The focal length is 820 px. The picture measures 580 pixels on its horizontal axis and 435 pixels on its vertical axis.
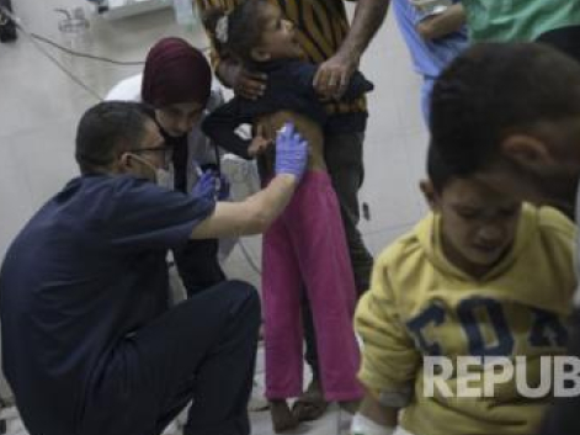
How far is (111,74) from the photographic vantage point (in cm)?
358

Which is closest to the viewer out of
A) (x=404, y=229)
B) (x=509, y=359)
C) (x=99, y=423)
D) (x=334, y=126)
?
(x=509, y=359)

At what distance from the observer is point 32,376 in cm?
179

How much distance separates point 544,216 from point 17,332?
1.17 m

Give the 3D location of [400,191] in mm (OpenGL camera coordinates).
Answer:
(467, 109, -3423)

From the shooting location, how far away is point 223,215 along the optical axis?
72.9 inches

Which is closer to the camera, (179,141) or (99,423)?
(99,423)

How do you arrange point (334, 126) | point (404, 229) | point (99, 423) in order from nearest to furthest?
point (99, 423)
point (334, 126)
point (404, 229)

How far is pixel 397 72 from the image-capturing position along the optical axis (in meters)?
3.40

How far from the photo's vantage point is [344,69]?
6.70 ft

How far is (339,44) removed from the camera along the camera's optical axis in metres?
2.23

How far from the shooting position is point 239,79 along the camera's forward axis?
213cm

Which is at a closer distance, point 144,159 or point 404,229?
point 144,159

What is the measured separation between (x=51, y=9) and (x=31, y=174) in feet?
2.34

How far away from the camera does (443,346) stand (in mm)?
1176

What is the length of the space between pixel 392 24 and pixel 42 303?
209 centimetres

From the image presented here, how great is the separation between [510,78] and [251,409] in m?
1.83

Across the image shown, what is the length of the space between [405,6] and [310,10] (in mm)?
259

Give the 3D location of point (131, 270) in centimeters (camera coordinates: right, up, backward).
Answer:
(-35, -12, -187)

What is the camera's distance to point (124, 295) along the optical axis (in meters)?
1.87

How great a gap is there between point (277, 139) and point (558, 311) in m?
1.05

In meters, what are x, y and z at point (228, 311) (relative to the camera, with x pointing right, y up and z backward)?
(-0.14, -0.22, -1.91)

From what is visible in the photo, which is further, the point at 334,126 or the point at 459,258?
the point at 334,126
